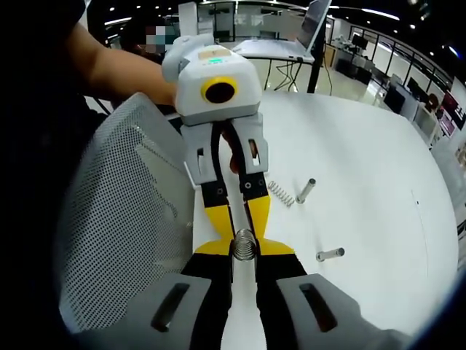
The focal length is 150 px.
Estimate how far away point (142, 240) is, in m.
0.176
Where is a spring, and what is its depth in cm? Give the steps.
Position in the image: (285, 198)
Edges: (268, 183), (292, 204)
Size in pixels = √((292 - 268)² + (204 - 183)²) = 32 px
True size ≈ 5.4 cm
Depth = focal length · true size / size in pixels = 150 · 5.4 / 32 = 25.3 cm
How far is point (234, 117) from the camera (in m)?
0.139
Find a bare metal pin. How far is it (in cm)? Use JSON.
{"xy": [301, 197], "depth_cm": 22.9}
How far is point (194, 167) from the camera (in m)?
0.136
